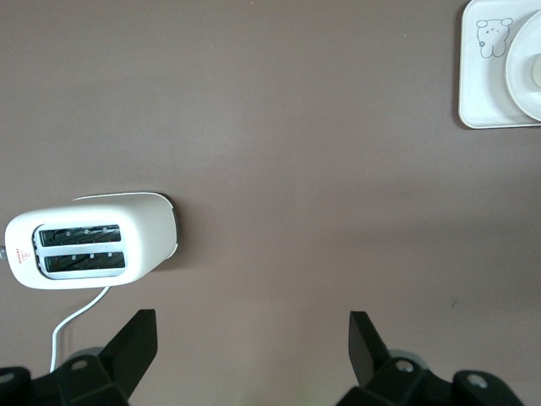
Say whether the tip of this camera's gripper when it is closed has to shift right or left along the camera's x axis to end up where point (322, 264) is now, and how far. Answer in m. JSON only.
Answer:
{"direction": "right", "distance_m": 0.107}

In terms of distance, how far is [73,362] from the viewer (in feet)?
0.344

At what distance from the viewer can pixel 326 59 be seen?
58.4 cm

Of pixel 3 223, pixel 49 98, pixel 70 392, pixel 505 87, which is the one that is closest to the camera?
pixel 70 392

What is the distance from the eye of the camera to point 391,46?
0.575 meters

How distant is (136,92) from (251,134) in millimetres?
229

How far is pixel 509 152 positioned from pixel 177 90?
620 mm

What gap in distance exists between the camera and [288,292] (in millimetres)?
653

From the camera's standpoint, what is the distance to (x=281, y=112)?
1.973 feet

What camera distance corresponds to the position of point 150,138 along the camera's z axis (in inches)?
24.44

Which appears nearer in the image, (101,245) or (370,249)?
(101,245)

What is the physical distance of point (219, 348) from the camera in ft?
2.227

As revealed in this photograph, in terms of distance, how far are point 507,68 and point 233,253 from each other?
1.946ft

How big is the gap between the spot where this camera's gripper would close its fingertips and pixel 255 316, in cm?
52.6

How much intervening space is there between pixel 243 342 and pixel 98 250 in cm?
34.0

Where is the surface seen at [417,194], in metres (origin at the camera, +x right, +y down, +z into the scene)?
(0.270, -0.023, 0.612)

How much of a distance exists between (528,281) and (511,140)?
272 mm

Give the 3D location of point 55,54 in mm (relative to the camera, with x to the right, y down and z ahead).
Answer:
(-407, -284, 606)

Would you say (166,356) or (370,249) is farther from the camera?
(166,356)

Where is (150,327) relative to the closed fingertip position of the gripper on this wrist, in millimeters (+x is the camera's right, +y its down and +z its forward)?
(-44, -8, -19)

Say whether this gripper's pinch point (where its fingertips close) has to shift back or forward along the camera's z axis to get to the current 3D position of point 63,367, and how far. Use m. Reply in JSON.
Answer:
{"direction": "back", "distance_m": 0.060}

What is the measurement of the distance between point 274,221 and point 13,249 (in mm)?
424

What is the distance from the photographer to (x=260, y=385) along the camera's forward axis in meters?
0.686

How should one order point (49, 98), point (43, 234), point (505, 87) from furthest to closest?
point (49, 98)
point (505, 87)
point (43, 234)

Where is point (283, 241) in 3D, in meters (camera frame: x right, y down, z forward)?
(0.020, 0.068, 0.638)

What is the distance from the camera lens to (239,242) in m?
0.643

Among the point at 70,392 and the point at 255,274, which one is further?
the point at 255,274
